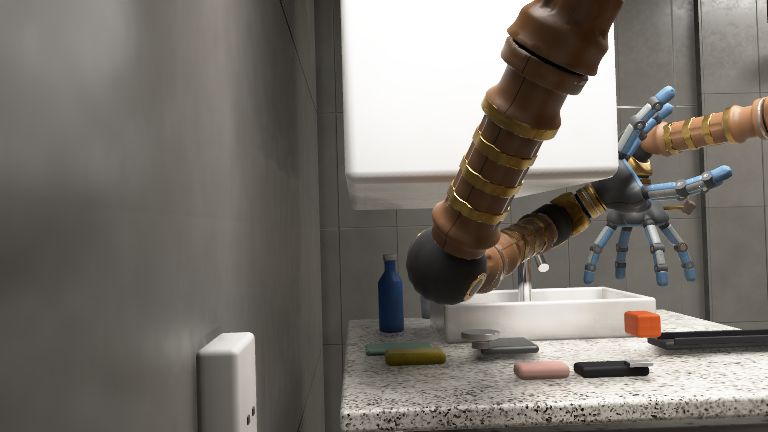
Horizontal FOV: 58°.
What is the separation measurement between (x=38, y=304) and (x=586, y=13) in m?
0.571

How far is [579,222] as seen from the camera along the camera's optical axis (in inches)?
49.20

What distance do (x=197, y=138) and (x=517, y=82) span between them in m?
0.376

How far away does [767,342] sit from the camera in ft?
4.975

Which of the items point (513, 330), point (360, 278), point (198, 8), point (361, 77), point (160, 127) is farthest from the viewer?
point (360, 278)

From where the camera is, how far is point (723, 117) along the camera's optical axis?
1.329m

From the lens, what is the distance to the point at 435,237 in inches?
35.29

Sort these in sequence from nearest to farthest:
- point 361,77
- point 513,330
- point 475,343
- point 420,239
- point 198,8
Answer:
point 198,8 → point 420,239 → point 361,77 → point 475,343 → point 513,330

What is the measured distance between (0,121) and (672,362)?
54.18 inches

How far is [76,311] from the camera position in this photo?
453mm

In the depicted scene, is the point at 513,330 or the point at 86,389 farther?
the point at 513,330

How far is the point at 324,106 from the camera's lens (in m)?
3.611

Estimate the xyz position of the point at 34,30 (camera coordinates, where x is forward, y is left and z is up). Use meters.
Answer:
(0.404, 0.204, 0.108)

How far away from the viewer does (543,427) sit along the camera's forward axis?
1200mm

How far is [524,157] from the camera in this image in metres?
0.806

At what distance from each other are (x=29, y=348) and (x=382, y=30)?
790 mm

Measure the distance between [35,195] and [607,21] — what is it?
1.885 feet

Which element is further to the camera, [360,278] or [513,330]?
[360,278]

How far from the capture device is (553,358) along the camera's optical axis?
4.950 ft

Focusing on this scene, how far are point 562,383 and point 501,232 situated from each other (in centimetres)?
35.4

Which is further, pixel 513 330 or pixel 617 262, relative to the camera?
pixel 513 330

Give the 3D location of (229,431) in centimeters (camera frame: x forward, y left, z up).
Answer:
(77.5, 17.3, -24.1)

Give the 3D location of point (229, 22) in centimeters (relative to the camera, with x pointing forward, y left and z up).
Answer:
(106.1, 23.6, 29.6)
